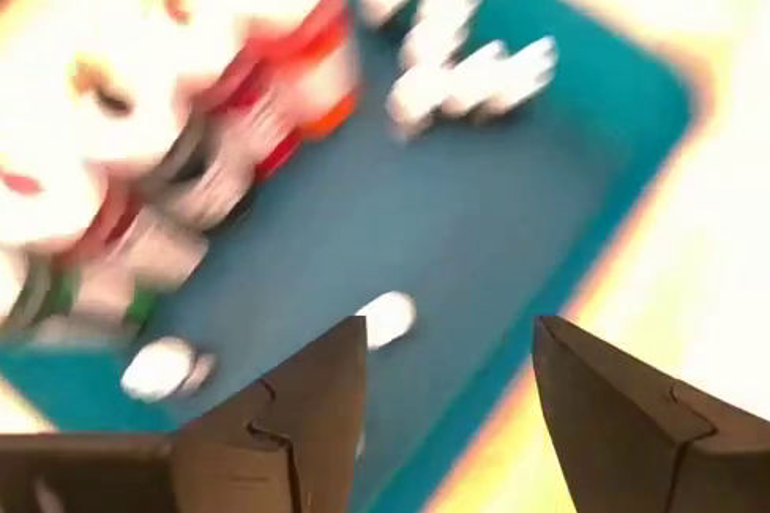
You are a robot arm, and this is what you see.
[INFO] the small bottle @ [82, 221] range from camera: 15.6 cm
[INFO] the teal tray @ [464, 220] z-depth: 24.7 cm
[INFO] the white cap @ [472, 79] distance (gripper tips): 16.2 cm
[INFO] alignment offset from the gripper's centerline to the small bottle @ [82, 221]: Left by 11.1 cm, then up by 1.0 cm
[INFO] the teal tray lateral position vs fingertips: Right by 1.7 cm
